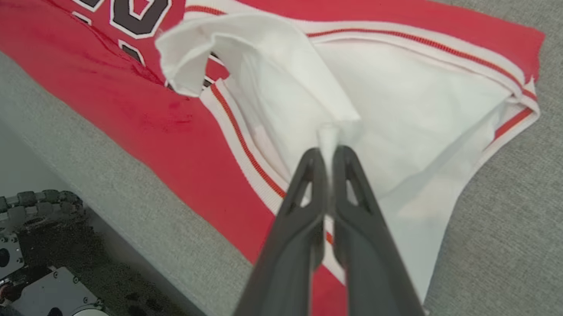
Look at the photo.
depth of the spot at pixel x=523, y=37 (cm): 17
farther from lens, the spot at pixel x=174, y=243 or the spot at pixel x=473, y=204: spot at pixel x=174, y=243
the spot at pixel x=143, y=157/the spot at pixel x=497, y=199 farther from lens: spot at pixel x=143, y=157
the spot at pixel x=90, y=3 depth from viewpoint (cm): 25
